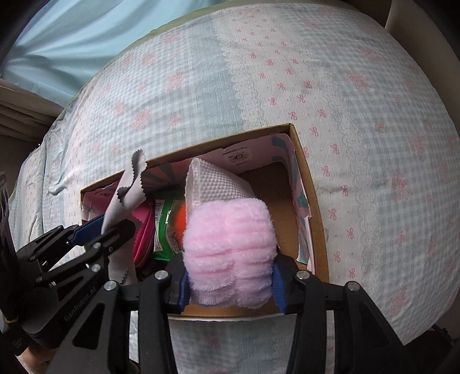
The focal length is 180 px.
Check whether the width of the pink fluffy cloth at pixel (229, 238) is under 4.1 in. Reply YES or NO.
YES.
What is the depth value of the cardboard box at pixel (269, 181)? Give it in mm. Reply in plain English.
The cardboard box at pixel (269, 181) sits 226 mm from the camera.
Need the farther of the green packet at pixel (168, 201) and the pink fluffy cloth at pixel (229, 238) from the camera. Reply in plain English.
Of the green packet at pixel (168, 201) and the pink fluffy cloth at pixel (229, 238), the more remote from the camera is the green packet.
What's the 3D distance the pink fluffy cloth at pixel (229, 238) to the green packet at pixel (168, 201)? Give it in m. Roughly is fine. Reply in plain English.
Measured point to point, the pink fluffy cloth at pixel (229, 238) and the green packet at pixel (168, 201) are 0.16 m apart.
